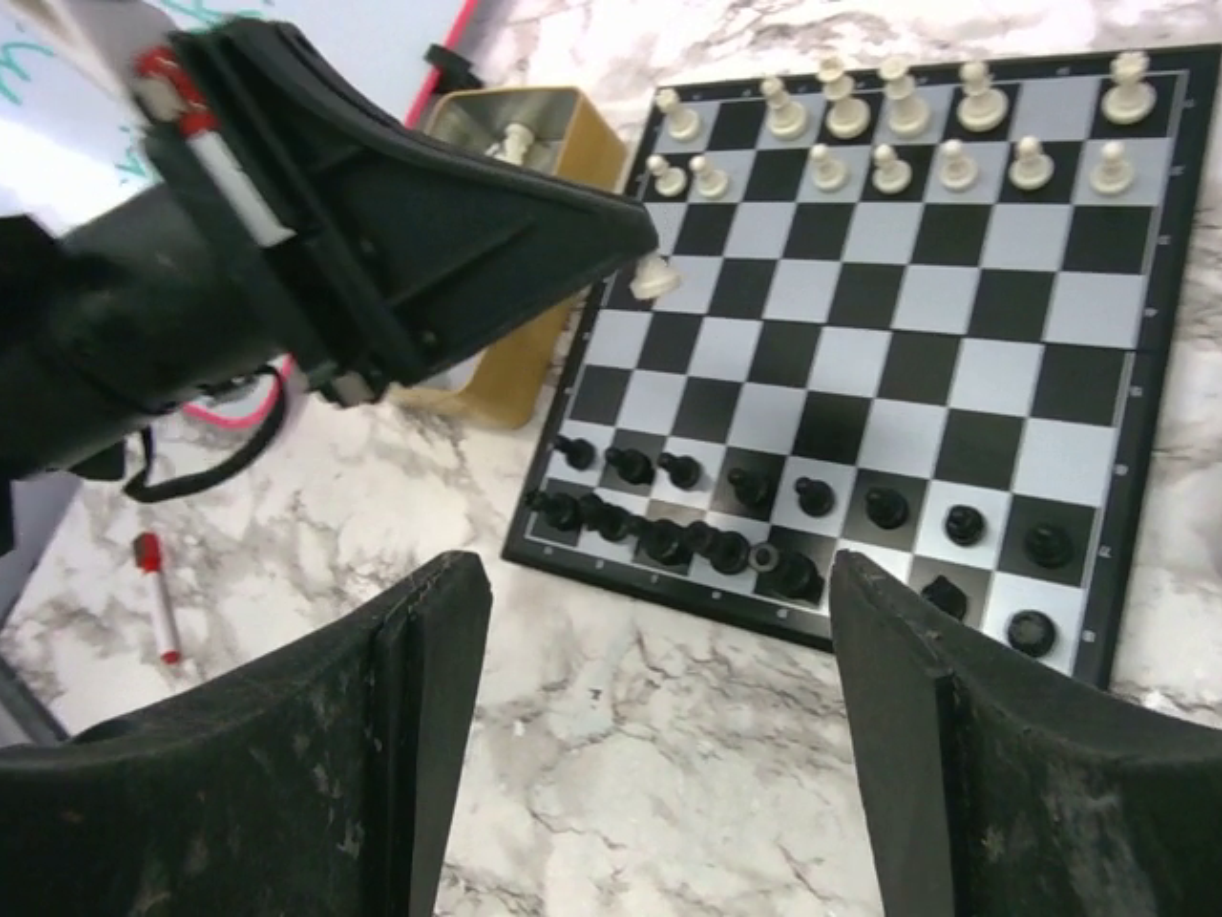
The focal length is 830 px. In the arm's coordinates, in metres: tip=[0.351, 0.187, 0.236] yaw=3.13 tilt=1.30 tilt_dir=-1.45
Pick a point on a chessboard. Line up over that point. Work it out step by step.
Chessboard: at (879, 392)
Where the gripper would land: (907, 702)
Offset right in the picture ~ 0.007 m (measured in the arm's xy plane; from this camera angle, the point appears left of the landing spot)
Offset up in the picture ~ 0.128 m
Picture right, in the arm's axes = (cos(yaw), sin(yaw)) = (cos(3.13), sin(3.13)) = (-1.000, 0.012)
Picture up, in the arm's axes = (-sin(yaw), cos(yaw)) = (-0.012, -1.000)
Move = offset right * picture right + offset up * picture up = 0.007 * (-1.000, 0.012) + 0.128 * (-0.012, -1.000) = (-0.009, -0.128) m
New position = tip + move = (0.351, 0.187) + (-0.009, -0.128) = (0.342, 0.059) m
Length of the move = sqrt((-0.009)**2 + (-0.128)**2) = 0.128 m
Already lined up (within 0.02 m)? 0.128 >= 0.02, so no
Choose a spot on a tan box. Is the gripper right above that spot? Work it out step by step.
Tan box: at (485, 392)
Where the gripper would land: (907, 702)
Offset right in the picture ~ -0.193 m
Offset up in the picture ~ 0.165 m
Picture right, in the arm's axes = (cos(yaw), sin(yaw)) = (cos(3.13), sin(3.13)) = (-1.000, 0.012)
Picture up, in the arm's axes = (-sin(yaw), cos(yaw)) = (-0.012, -1.000)
Move = offset right * picture right + offset up * picture up = -0.193 * (-1.000, 0.012) + 0.165 * (-0.012, -1.000) = (0.191, -0.167) m
New position = tip + move = (0.351, 0.187) + (0.191, -0.167) = (0.542, 0.020) m
Length of the move = sqrt(0.191**2 + (-0.167)**2) = 0.254 m
Lined up (within 0.02 m)? 0.254 >= 0.02, so no
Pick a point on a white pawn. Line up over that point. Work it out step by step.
White pawn: at (907, 109)
Where the gripper would land: (907, 702)
Offset right in the picture ~ 0.038 m
Offset up in the picture ~ 0.261 m
Picture right, in the arm's axes = (cos(yaw), sin(yaw)) = (cos(3.13), sin(3.13)) = (-1.000, 0.012)
Picture up, in the arm's axes = (-sin(yaw), cos(yaw)) = (-0.012, -1.000)
Move = offset right * picture right + offset up * picture up = 0.038 * (-1.000, 0.012) + 0.261 * (-0.012, -1.000) = (-0.041, -0.261) m
New position = tip + move = (0.351, 0.187) + (-0.041, -0.261) = (0.310, -0.074) m
Length of the move = sqrt((-0.041)**2 + (-0.261)**2) = 0.264 m
Already lined up (within 0.02 m)? 0.264 >= 0.02, so no
